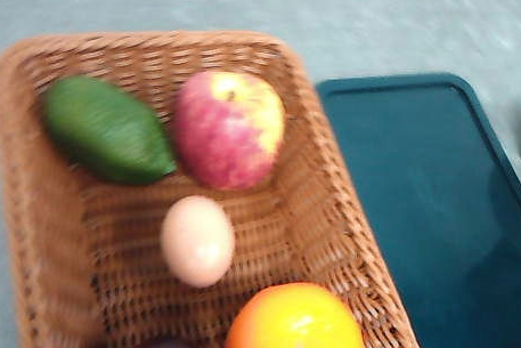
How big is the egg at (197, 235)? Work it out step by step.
Physical size ≈ 5.8 cm
Edge pixels: (197, 195), (197, 286)
Apparent size = 286 − 195 = 91 px
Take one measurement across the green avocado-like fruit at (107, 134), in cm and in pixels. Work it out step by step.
Physical size ≈ 5.2 cm
Edge pixels: (87, 167), (131, 96)
Apparent size = √((131 − 87)² + (167 − 96)²) = 84 px
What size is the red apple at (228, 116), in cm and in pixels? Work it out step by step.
Physical size ≈ 7.5 cm
Edge pixels: (222, 189), (232, 73)
Apparent size = √((232 − 222)² + (189 − 73)²) = 116 px
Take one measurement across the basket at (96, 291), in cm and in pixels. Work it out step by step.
Physical size ≈ 19.8 cm
Edge pixels: (13, 283), (373, 239)
Apparent size = √((373 − 13)² + (283 − 239)²) = 363 px
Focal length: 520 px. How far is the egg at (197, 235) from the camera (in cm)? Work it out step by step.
Distance = focal length × physical size ÷ apparent size = 520 × 5.8 ÷ 91 = 33.1 cm
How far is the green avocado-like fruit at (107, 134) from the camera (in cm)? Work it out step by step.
Distance = focal length × physical size ÷ apparent size = 520 × 5.2 ÷ 84 = 32.2 cm
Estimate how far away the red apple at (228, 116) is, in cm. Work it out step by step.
Distance = focal length × physical size ÷ apparent size = 520 × 7.5 ÷ 116 = 33.6 cm
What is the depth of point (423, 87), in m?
0.48
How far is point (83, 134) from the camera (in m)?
0.31
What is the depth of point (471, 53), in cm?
52.8
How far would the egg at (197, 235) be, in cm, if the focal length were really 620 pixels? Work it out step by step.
Distance = focal length × physical size ÷ apparent size = 620 × 5.8 ÷ 91 = 39.5 cm
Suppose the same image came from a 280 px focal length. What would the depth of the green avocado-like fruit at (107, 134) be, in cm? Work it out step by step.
Distance = focal length × physical size ÷ apparent size = 280 × 5.2 ÷ 84 = 17.3 cm
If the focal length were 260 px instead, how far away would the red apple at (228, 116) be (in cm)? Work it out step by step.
Distance = focal length × physical size ÷ apparent size = 260 × 7.5 ÷ 116 = 16.8 cm
